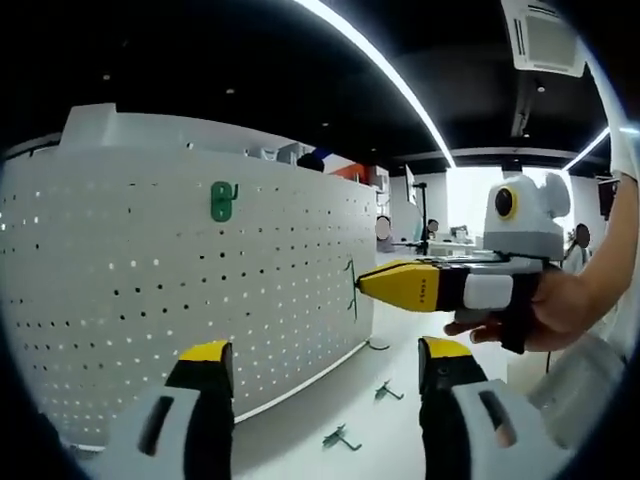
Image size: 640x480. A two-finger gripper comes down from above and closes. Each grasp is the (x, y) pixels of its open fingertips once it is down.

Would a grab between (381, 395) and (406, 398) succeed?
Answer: No

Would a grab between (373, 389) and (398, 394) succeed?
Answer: Yes

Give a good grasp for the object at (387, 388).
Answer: [[370, 390], [401, 393]]

